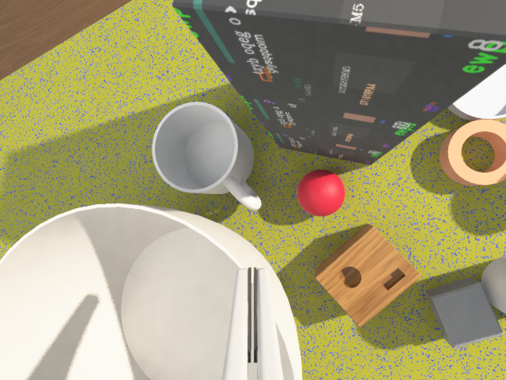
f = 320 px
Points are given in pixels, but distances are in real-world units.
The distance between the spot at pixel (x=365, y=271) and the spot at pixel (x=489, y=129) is 14 cm.
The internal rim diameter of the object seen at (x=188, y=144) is 7 cm.
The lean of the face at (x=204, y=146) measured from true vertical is 90°.
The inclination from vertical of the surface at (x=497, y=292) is 0°.
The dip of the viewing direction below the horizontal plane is 78°.
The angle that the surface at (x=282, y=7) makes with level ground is 0°.
